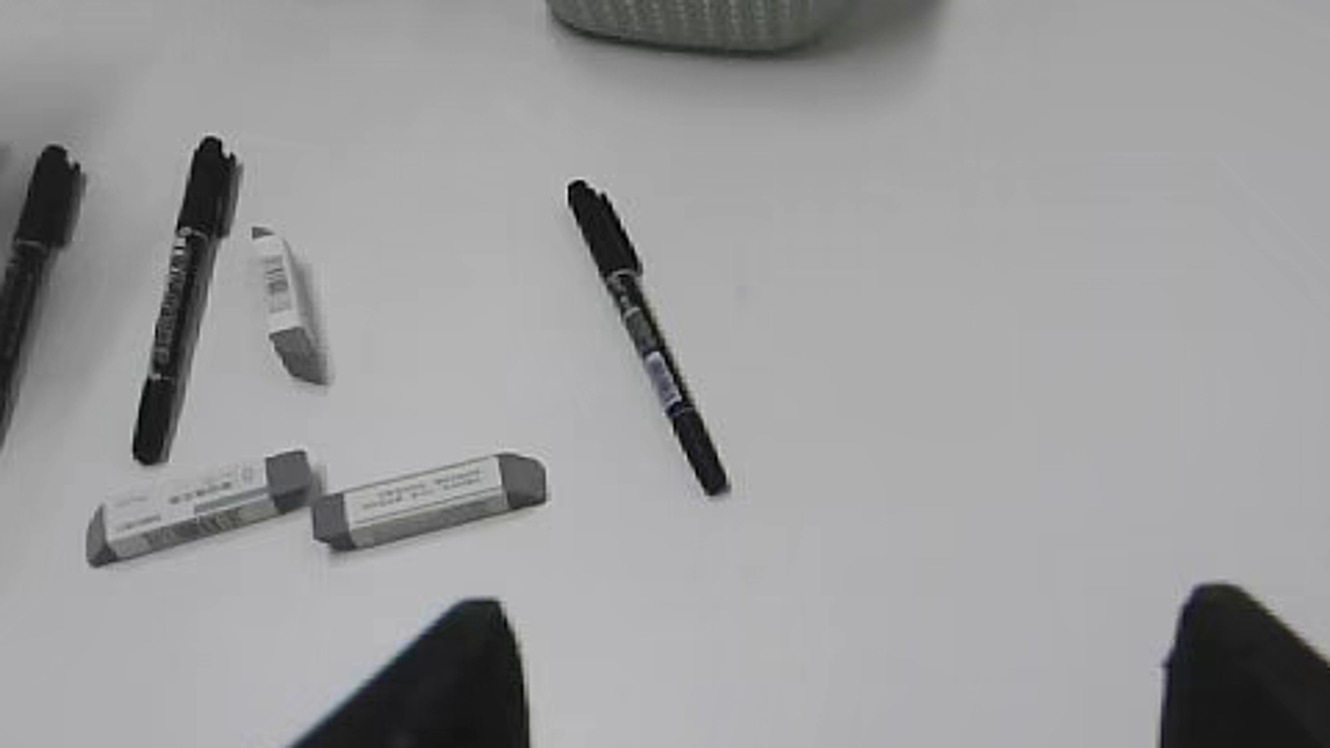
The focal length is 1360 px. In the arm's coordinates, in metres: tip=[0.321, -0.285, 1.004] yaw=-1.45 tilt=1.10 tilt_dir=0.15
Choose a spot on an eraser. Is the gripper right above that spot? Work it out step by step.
Eraser: pixel (447, 497)
Going straight down, the gripper lands: below the image
Offset right in the image ~ -0.121 m
Offset up in the image ~ 0.172 m
Image right, in the arm's axes = (cos(yaw), sin(yaw)) = (cos(-1.45), sin(-1.45)) = (0.121, -0.993)
Image up, in the arm's axes = (-sin(yaw), cos(yaw)) = (0.993, 0.121)
Move = offset right * image right + offset up * image up = -0.121 * (0.121, -0.993) + 0.172 * (0.993, 0.121) = (0.156, 0.141) m
Target = tip + move = (0.321, -0.285) + (0.156, 0.141) = (0.477, -0.144) m
Distance to move = sqrt(0.156**2 + 0.141**2) = 0.210 m
Lined up (within 0.02 m)? 0.210 >= 0.02, so no
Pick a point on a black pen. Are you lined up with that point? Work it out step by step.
Black pen: pixel (605, 239)
Going straight down, the gripper lands: below the image
Offset right in the image ~ -0.086 m
Offset up in the image ~ 0.275 m
Image right, in the arm's axes = (cos(yaw), sin(yaw)) = (cos(-1.45), sin(-1.45)) = (0.121, -0.993)
Image up, in the arm's axes = (-sin(yaw), cos(yaw)) = (0.993, 0.121)
Move = offset right * image right + offset up * image up = -0.086 * (0.121, -0.993) + 0.275 * (0.993, 0.121) = (0.263, 0.119) m
Target = tip + move = (0.321, -0.285) + (0.263, 0.119) = (0.584, -0.166) m
Distance to move = sqrt(0.263**2 + 0.119**2) = 0.289 m
Lined up (within 0.02 m)? 0.289 >= 0.02, so no
